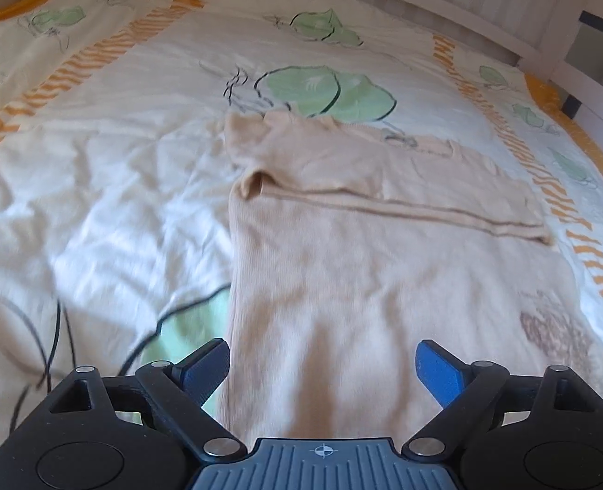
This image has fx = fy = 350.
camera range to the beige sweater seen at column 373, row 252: 0.274m
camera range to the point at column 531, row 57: 1.098m
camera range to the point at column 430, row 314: 0.236m
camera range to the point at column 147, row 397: 0.078m
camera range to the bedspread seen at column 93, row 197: 0.254m
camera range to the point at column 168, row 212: 0.263m
